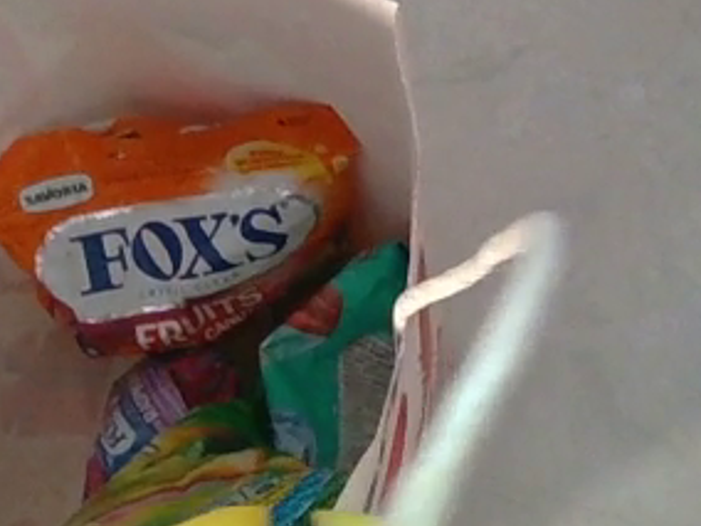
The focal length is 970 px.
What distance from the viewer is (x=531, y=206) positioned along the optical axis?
437 millimetres

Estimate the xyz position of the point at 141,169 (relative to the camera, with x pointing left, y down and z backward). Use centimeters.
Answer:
(6.2, -2.8, -28.5)

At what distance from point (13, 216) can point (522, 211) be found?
232 mm

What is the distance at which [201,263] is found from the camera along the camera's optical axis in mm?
297

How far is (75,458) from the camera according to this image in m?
0.385

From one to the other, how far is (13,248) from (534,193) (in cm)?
23.7

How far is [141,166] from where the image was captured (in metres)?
0.285

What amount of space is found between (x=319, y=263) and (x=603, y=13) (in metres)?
0.232

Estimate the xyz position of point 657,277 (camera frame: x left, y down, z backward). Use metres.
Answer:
(-0.129, 0.006, -0.421)

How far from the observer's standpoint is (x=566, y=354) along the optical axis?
1.366 feet

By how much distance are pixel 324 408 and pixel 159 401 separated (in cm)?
5.7

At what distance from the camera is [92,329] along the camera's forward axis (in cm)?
31.3

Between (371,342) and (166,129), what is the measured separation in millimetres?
89

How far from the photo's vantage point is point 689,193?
16.97 inches

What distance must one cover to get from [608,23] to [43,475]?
0.323 meters

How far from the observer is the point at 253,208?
0.285 meters

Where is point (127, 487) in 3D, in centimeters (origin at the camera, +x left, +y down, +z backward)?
(6.1, 6.1, -26.6)

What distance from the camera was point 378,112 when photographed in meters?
0.260
